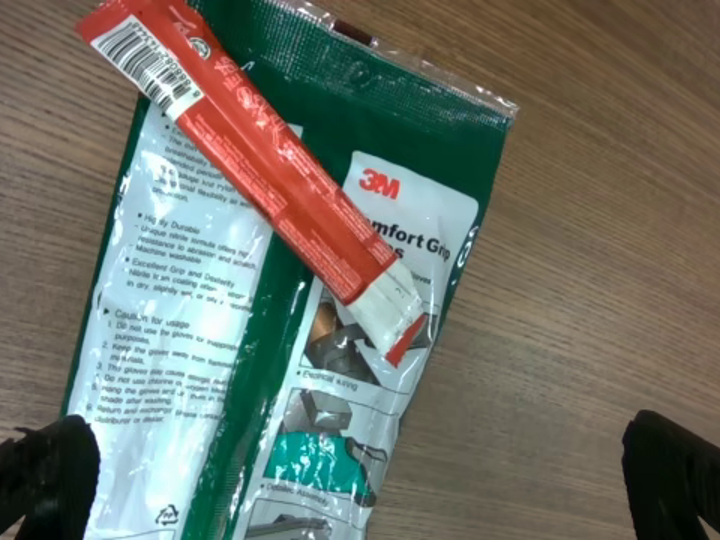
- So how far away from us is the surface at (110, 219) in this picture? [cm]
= 16.2
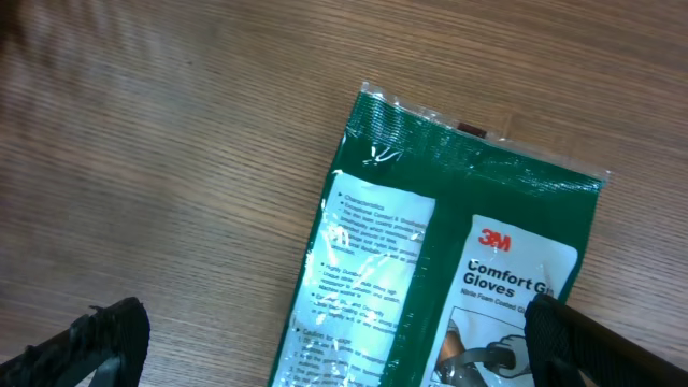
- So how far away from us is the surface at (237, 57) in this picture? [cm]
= 18.5
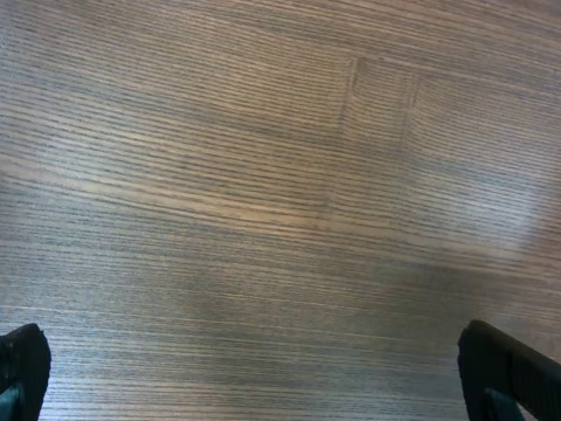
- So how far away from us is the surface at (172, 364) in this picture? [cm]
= 19.4
